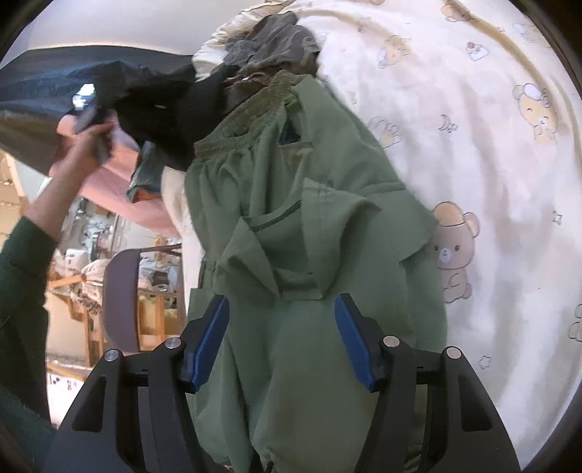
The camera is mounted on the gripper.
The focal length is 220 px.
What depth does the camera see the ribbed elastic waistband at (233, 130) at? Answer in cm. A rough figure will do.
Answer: 40 centimeters
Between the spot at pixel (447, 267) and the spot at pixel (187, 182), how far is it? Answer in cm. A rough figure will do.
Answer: 45 centimeters
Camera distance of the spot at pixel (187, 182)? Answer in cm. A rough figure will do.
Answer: 42 centimeters
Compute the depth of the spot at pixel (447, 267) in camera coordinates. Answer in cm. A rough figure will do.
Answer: 12 centimeters
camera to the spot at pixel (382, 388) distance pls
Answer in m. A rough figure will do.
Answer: 0.06 meters
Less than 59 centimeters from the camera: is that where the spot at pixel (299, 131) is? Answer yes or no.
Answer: yes
